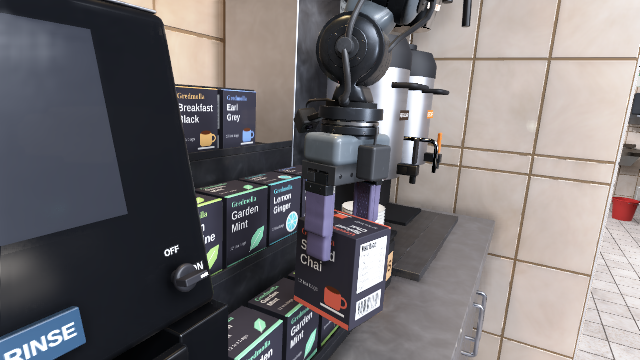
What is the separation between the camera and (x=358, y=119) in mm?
381

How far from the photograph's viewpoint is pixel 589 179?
1236 millimetres

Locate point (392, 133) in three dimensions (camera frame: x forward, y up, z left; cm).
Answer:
(93.2, 11.4, -17.8)

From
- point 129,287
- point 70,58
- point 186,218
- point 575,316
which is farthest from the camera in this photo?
point 575,316

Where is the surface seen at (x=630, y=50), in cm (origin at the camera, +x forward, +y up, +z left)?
(113.7, 38.7, -92.9)

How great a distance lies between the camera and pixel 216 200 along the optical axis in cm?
48.4

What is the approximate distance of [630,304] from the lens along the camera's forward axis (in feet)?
8.905

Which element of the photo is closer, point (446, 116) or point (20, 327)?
point (20, 327)

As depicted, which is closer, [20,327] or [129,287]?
[20,327]

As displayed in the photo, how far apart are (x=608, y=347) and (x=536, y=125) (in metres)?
1.743

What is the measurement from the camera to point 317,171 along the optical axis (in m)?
0.392

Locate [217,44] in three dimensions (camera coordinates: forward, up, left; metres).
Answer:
(1.056, 0.376, 0.285)

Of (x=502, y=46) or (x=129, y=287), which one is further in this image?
(x=502, y=46)

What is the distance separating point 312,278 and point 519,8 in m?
1.254

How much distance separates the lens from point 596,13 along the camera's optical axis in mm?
1162

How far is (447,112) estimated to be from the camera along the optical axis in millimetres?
1413

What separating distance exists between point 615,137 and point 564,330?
68.4 cm

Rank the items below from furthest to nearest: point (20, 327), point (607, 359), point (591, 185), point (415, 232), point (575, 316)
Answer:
point (607, 359) → point (575, 316) → point (591, 185) → point (415, 232) → point (20, 327)

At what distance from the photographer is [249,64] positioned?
1.000 m

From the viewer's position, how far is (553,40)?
1.226 meters

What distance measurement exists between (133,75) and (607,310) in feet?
10.805

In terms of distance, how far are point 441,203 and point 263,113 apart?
824 millimetres

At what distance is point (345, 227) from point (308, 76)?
2.170 ft
